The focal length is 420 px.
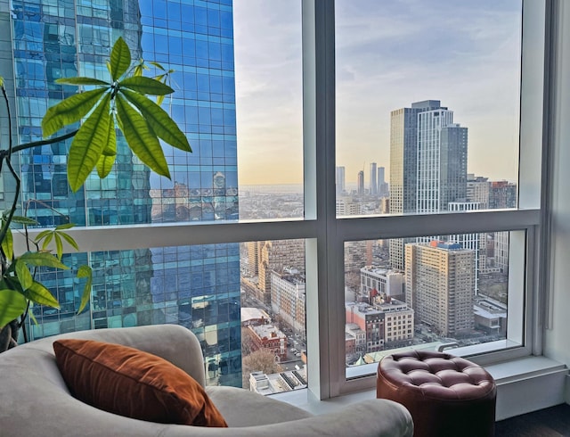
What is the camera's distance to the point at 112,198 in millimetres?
1777

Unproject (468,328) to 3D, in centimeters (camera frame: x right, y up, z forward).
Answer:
(106, -64, 246)

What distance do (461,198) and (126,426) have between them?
214cm

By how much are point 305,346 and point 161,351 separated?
0.94 meters

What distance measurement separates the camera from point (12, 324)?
1.27m

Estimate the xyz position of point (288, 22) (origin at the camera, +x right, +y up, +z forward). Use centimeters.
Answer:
(1, 94, 202)

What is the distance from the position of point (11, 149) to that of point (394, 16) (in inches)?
74.4

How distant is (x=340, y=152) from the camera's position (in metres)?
2.11

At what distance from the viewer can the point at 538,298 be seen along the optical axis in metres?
2.52

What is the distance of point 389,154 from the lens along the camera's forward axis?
221 cm

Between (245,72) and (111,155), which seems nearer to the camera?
(111,155)

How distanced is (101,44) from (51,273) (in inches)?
37.7

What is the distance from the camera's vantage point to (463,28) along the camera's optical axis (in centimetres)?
235

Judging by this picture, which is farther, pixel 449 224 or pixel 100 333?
pixel 449 224

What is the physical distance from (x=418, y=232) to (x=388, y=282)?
1.00 ft

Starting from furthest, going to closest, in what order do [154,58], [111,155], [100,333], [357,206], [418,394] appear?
[357,206] > [154,58] > [418,394] > [100,333] > [111,155]

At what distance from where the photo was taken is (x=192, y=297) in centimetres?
193

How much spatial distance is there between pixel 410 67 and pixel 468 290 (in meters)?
1.29

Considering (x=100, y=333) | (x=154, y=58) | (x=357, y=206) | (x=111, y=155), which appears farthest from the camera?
(x=357, y=206)

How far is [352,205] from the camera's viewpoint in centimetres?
214

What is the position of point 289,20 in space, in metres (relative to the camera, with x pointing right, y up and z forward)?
(0.02, 0.95, 2.02)

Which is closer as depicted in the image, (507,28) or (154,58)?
(154,58)

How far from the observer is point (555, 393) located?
2354mm
